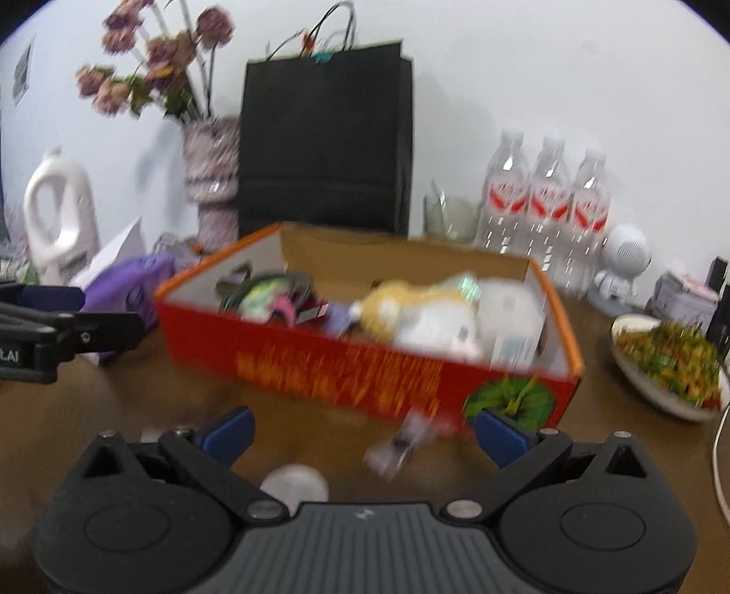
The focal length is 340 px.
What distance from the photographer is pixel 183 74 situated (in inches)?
13.67

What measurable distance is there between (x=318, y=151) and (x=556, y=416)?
0.419 metres

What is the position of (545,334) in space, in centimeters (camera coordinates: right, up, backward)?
(15.3, -0.4, -26.2)

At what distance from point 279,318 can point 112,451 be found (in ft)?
0.728

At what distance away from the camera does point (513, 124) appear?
1.322ft

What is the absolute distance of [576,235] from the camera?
1.316 ft

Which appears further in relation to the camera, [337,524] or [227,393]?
[227,393]

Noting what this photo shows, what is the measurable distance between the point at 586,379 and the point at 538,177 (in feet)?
0.936

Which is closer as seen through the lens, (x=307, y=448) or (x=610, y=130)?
(x=307, y=448)

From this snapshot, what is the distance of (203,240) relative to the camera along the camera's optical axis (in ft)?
1.823

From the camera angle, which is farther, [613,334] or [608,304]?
[608,304]

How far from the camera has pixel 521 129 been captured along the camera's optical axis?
403mm

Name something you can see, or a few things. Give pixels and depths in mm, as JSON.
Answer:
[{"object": "red cardboard box", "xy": [320, 361], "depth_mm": 222}, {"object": "white plush", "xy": [438, 329], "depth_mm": 222}, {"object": "yellow plush", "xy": [388, 302], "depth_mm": 293}, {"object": "small blurred pale packet", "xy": [397, 450], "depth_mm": 213}]

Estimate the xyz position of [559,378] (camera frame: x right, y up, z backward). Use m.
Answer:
(0.114, -0.029, -0.175)

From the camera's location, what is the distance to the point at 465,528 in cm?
5.0

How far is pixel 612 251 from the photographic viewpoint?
38.4cm

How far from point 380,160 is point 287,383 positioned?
0.302m

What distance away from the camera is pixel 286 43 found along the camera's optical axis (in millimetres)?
393
